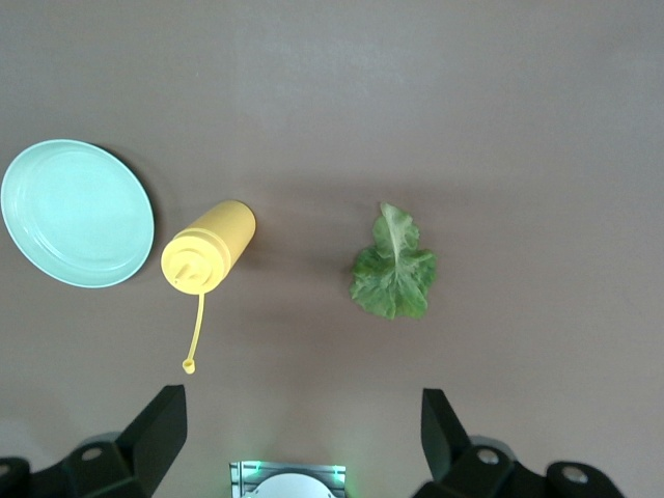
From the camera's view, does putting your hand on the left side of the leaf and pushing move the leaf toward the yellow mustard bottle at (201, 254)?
No.
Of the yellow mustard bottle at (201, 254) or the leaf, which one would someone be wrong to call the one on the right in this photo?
The yellow mustard bottle.
